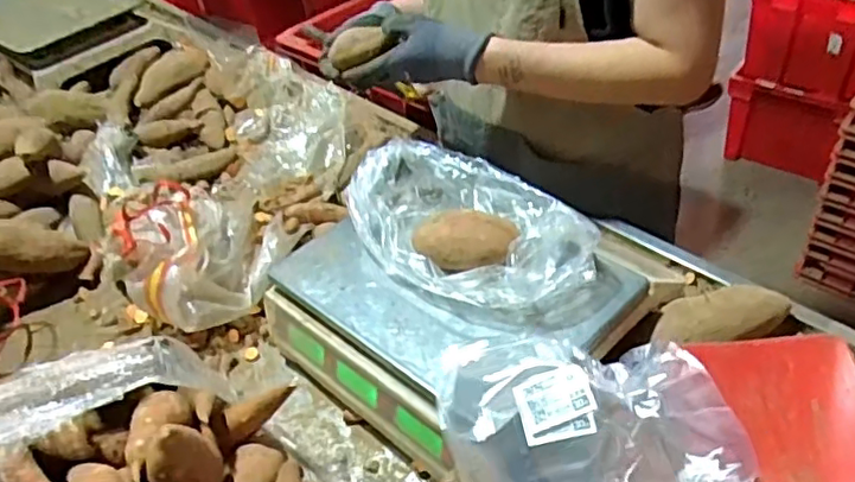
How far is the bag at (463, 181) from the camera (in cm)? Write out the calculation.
Edges: (345, 189), (596, 273)
Actual span ≈ 26.7 cm
Apparent span = √((596 − 345)² + (273 − 189)²) = 265 px
Focal length ≈ 700 px
Depth = focal length × actual span ÷ apparent span = 700 × 26.7 ÷ 265 = 70.5 cm
